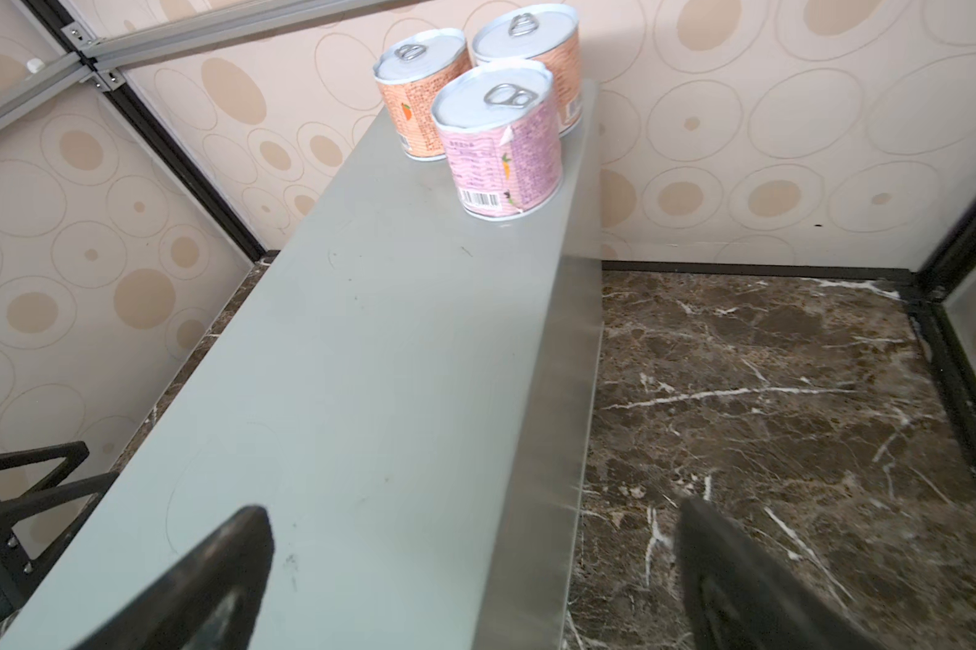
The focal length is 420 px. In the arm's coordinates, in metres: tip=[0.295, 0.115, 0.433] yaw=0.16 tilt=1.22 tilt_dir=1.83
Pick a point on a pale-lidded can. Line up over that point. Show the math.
Pale-lidded can: pixel (537, 32)
Spot straight below the gripper: (522, 585)
Offset right in the image: about 0.047 m
Offset up in the image: about 0.287 m
Image right, in the arm's axes = (cos(yaw), sin(yaw)) = (cos(0.16), sin(0.16)) = (0.987, 0.159)
Image up, in the arm's axes = (-sin(yaw), cos(yaw)) = (-0.159, 0.987)
Move = offset right * image right + offset up * image up = 0.047 * (0.987, 0.159) + 0.287 * (-0.159, 0.987) = (0.001, 0.291) m
New position = tip + move = (0.295, 0.115) + (0.001, 0.291) = (0.296, 0.406) m
Length of the move = sqrt(0.001^2 + 0.291^2) = 0.291 m
Lined up to begin with (within 0.02 m)? 0.291 >= 0.02, so no
